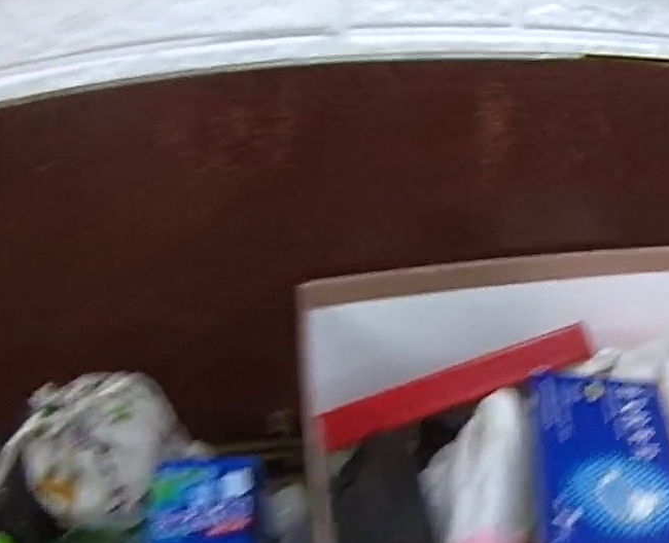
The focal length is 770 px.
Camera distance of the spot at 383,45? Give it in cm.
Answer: It's roughly 42.2 centimeters from the lens.
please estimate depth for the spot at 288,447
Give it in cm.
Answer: Close to 46.4 centimeters.
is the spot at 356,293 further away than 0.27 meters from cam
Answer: Yes
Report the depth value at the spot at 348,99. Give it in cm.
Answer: It's about 40.2 centimeters away.
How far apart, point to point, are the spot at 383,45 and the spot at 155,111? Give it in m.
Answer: I get 0.129 meters.
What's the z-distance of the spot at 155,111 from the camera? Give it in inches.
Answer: Depth: 15.6 inches.
